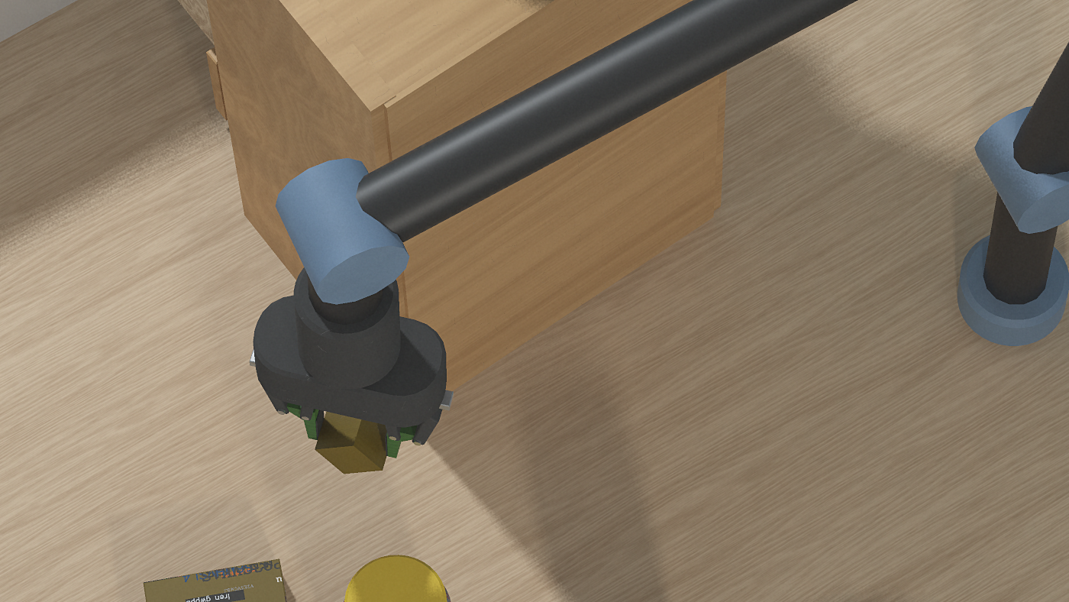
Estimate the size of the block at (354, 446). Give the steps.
Real size ≈ 4.1 cm
Opposite edges: (318, 438), (385, 453)
Size in the image = √((385 - 318)² + (453 - 438)²) = 69 px
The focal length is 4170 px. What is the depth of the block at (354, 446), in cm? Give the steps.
Distance = focal length × real size / size in the image = 4170 × 4.1 / 69 = 247.8 cm
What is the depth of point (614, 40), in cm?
250.2
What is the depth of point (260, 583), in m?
2.667
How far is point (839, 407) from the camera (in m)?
2.746
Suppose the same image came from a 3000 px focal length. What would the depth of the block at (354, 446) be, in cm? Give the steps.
Distance = focal length × real size / size in the image = 3000 × 4.1 / 69 = 178.3 cm
